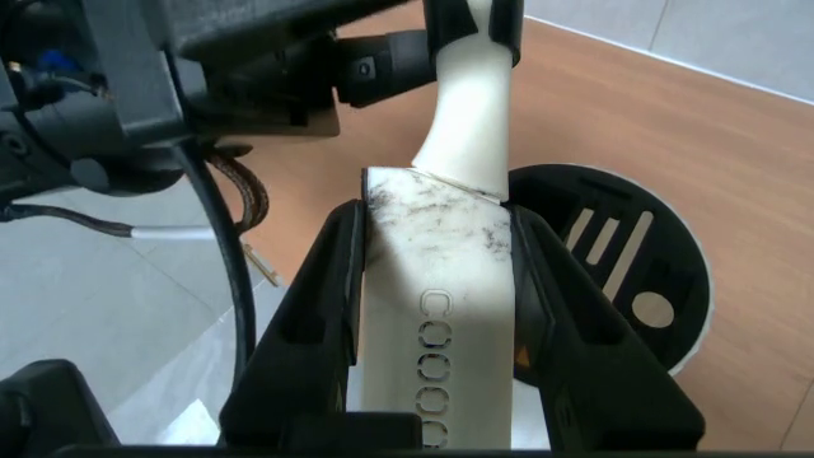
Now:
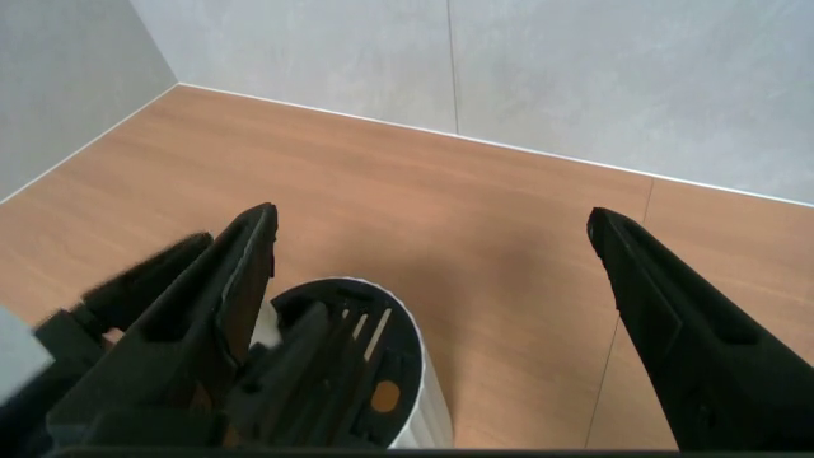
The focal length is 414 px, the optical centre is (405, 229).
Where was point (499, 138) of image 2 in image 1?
[713, 56]
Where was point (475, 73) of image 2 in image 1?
out of view
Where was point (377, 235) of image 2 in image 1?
[536, 147]
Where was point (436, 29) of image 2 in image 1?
out of view
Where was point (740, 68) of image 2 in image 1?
out of view
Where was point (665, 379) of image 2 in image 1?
on the gripper
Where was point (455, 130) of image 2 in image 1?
[654, 40]
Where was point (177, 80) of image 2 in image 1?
out of view
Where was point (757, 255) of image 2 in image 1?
out of view
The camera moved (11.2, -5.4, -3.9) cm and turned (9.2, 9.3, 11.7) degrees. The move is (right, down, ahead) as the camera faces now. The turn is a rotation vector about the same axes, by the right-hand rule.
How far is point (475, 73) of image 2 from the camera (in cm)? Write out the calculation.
In image 1: out of view, so can't triangulate
Estimated depth ≈ 59.1 cm
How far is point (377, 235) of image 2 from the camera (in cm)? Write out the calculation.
In image 1: (536, 147)
Lens distortion: small
Corrected for the turn = (536, 147) rotated by (-9.2, -9.3, -11.7) degrees = (452, 199)
Parallax in x = 452 - 377 = 75 px
Pixels from centre = 452 - 405 = 47 px
Depth = (focal length · move right - pixels from centre · move ahead) / parallax = (414 · 11.2 - 47 · (-3.9)) / 75 = (4636.8 - (-183.3)) / 75 = 4820.1 / 75 = 64.3 cm
